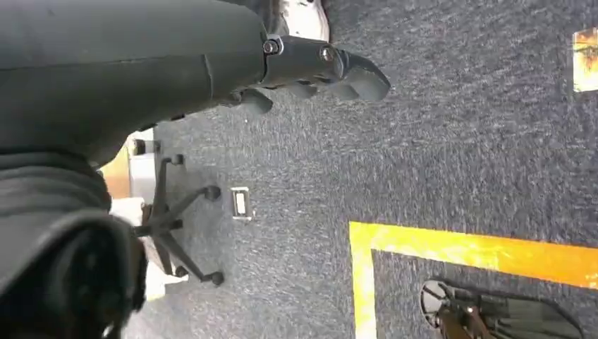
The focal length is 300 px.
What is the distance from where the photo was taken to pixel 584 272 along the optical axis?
31.4 centimetres

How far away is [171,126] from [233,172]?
0.259m

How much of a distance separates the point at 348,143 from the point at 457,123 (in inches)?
6.14

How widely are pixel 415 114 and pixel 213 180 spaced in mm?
473

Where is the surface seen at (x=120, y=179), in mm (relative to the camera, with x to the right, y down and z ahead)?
(-562, 14, 909)

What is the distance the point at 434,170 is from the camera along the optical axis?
39.4 cm

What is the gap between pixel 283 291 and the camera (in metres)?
0.596

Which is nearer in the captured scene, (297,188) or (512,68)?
(512,68)

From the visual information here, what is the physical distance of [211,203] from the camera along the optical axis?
0.713m

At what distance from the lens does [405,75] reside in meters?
0.400

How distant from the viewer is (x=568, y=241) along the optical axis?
320mm

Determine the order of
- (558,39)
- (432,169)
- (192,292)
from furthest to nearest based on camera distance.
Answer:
(192,292) > (432,169) > (558,39)

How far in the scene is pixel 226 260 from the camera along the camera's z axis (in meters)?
0.703

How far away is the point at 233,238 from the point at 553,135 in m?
0.585

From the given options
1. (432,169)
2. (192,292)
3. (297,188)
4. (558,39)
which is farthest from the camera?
(192,292)

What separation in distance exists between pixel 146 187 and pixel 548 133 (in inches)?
35.77

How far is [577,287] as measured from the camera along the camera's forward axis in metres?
0.319

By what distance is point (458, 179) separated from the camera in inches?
14.87

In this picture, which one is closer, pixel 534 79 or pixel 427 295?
pixel 534 79

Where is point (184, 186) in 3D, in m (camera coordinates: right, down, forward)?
(-0.312, 0.031, 0.775)

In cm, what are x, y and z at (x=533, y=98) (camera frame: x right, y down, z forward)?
(24.3, -8.1, 32.3)

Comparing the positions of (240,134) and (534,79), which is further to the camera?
(240,134)

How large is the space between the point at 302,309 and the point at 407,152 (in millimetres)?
352
